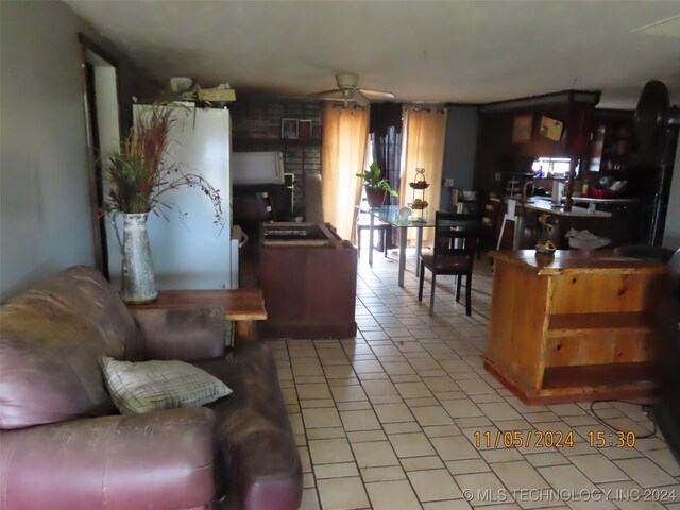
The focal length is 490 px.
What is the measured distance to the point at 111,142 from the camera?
3.23m

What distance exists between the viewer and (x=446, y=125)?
22.1 feet

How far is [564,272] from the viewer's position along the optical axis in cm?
252

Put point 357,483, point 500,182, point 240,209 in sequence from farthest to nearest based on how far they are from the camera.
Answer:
point 500,182
point 240,209
point 357,483

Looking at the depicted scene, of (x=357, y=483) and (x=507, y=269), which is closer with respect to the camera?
(x=357, y=483)

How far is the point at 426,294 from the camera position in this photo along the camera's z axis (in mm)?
4836

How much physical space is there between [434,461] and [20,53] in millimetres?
2431

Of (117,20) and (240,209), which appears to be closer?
(117,20)

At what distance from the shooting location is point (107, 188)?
301cm

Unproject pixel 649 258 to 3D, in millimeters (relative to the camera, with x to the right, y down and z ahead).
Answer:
(1970, 24, 3102)

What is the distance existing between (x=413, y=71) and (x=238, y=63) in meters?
1.43

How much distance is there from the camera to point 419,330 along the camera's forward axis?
3.84 meters

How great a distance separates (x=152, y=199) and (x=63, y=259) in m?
0.53

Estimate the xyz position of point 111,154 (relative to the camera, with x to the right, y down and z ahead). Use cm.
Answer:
(-127, -56, 271)

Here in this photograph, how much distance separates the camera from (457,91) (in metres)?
5.32

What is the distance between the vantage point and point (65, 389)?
136cm

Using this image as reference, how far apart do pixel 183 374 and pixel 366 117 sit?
5273mm

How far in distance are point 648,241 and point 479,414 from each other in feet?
16.1

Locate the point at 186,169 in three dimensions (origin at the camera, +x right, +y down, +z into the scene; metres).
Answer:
(-0.97, -0.54, 3.09)

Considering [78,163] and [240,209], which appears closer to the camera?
[78,163]

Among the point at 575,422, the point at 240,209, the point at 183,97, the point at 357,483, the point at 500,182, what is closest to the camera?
the point at 357,483

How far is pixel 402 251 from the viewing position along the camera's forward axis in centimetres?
507

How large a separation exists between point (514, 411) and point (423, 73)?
9.28ft
